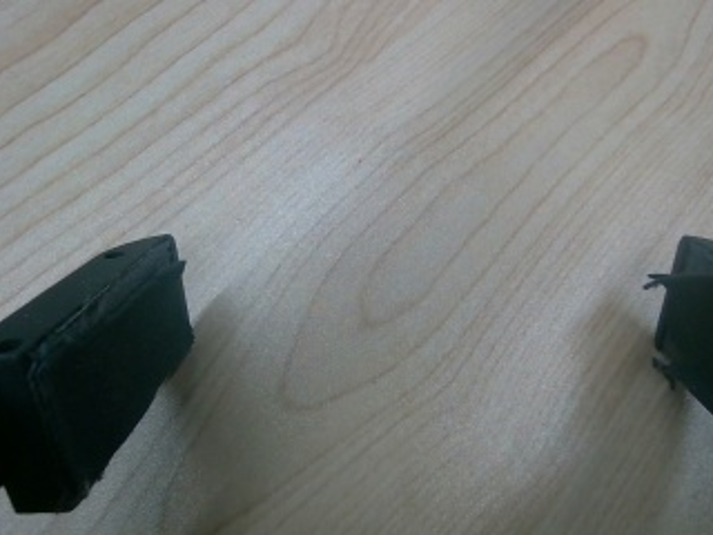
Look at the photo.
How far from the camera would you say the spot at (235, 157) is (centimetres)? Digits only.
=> 11.3
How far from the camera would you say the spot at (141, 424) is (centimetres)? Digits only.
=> 9.2
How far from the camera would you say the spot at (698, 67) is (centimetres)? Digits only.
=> 11.6
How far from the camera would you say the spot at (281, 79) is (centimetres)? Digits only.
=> 12.1
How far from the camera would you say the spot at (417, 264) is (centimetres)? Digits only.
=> 10.1
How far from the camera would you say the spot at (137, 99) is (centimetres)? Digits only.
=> 12.1
